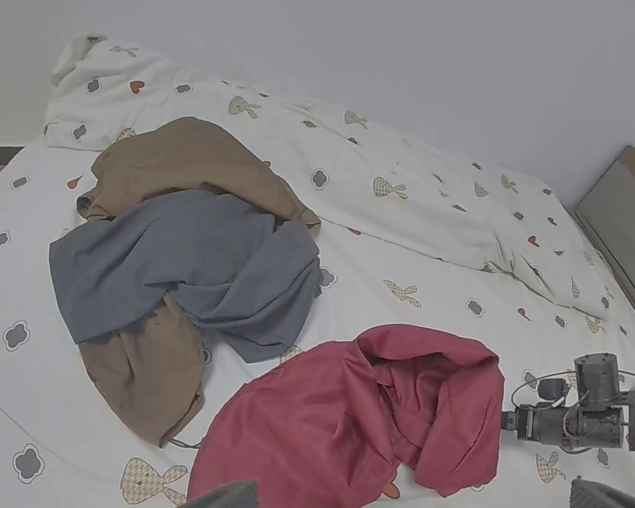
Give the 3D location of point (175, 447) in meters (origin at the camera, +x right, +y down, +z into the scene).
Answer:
(-0.182, 0.219, 0.357)

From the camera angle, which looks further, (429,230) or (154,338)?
(429,230)

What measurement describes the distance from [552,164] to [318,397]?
135.6 centimetres

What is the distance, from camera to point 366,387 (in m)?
0.37

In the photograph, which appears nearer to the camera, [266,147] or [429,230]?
[429,230]

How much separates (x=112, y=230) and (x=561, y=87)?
1.36 metres

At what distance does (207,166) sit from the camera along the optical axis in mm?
497

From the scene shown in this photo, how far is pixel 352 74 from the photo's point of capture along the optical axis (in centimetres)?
101.0

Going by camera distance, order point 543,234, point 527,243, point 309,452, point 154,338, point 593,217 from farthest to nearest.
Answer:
1. point 593,217
2. point 543,234
3. point 527,243
4. point 154,338
5. point 309,452

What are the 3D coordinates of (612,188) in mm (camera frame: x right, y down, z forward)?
(1238, -356, 1093)

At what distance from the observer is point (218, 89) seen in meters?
0.88

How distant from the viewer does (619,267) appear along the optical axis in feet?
3.26

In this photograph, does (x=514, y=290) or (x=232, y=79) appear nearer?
(x=514, y=290)

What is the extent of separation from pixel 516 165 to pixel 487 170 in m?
0.22

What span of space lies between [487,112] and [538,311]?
74.2cm

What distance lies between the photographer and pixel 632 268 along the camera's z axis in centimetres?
93.7

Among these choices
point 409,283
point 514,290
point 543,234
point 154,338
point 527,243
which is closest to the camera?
point 154,338

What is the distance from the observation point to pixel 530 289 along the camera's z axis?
0.75m

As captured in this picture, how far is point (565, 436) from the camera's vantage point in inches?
12.31

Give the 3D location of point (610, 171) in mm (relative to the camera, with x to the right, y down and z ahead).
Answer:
(1250, -440, 1120)

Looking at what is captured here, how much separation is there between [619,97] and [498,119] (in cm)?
54.6

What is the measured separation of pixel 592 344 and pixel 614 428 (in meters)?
0.53

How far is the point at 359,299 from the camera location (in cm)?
59.3
